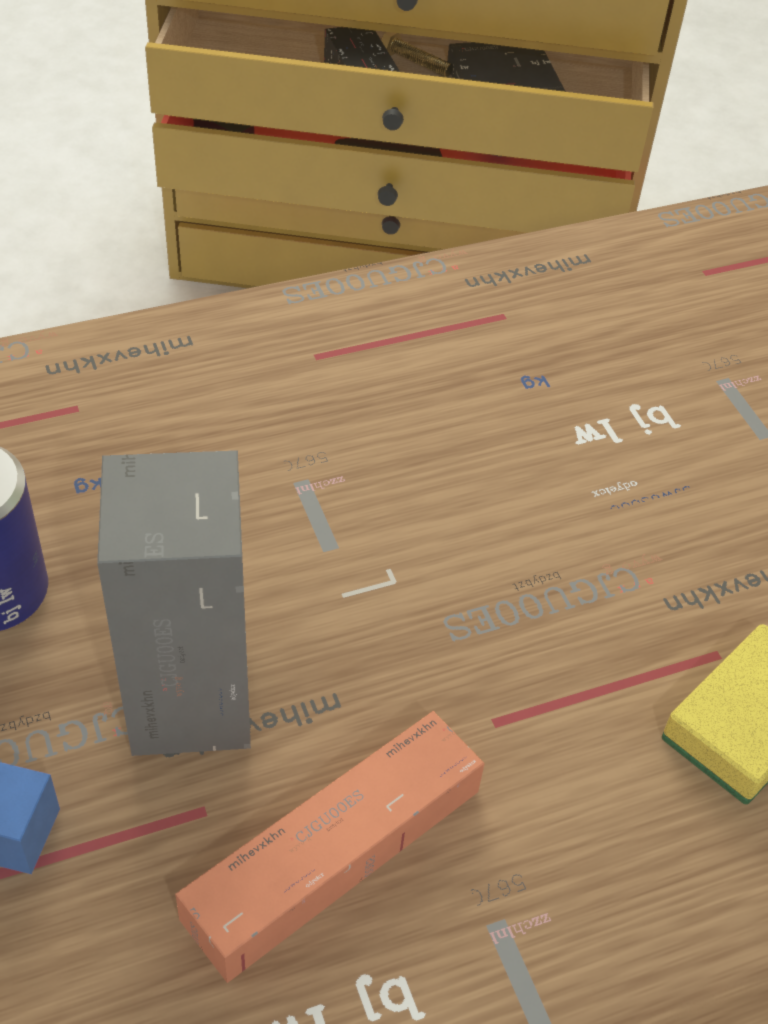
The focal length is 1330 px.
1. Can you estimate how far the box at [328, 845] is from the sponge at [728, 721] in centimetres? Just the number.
25.8
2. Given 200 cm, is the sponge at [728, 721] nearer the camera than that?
yes
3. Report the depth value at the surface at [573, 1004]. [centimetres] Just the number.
72.4
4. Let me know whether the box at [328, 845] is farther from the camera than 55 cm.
yes
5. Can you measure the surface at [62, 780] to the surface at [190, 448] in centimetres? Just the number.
27.8
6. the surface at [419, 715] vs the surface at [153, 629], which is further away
surface at [419, 715]
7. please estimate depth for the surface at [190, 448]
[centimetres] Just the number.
97.4
